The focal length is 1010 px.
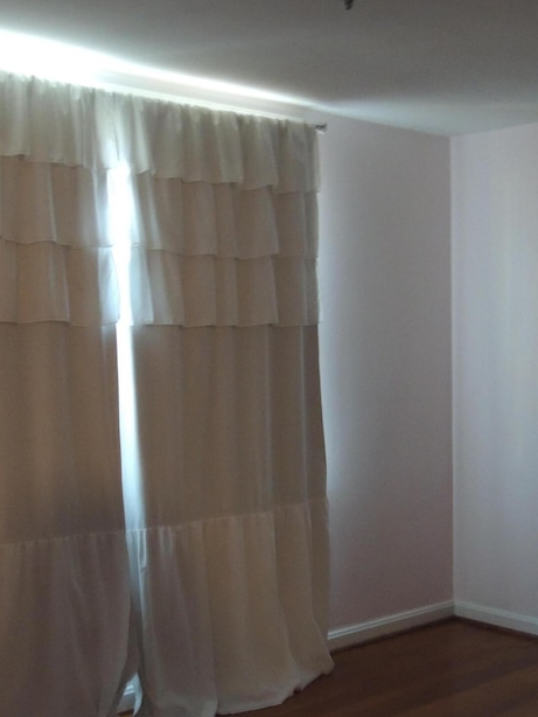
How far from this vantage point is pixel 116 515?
3422mm

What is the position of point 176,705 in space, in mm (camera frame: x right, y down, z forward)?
(-322, 1212, 3511)

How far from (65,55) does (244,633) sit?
214 cm

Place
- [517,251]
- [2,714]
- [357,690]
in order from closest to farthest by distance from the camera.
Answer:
1. [2,714]
2. [357,690]
3. [517,251]

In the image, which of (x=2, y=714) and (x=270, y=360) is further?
(x=270, y=360)

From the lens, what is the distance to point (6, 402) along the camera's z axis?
126 inches

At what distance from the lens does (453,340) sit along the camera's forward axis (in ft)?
15.9

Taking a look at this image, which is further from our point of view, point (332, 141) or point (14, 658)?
point (332, 141)

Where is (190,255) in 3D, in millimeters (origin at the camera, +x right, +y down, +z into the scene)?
(-282, -373, 3644)

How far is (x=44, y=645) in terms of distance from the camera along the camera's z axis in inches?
128

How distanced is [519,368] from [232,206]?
1.63 m

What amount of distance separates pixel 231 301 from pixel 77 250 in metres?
0.64

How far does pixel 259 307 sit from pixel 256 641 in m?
1.26

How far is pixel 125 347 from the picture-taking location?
11.7 ft

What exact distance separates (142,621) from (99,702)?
0.31 meters

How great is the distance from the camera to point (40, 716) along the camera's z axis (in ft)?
10.6

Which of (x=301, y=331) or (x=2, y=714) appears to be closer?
(x=2, y=714)

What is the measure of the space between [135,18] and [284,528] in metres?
1.98

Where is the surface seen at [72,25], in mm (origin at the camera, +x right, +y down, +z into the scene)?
(-587, -997, 3025)

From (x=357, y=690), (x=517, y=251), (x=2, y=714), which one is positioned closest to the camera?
(x=2, y=714)

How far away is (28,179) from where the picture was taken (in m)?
3.25

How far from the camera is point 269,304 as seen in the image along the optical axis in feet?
12.6

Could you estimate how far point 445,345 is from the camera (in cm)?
481
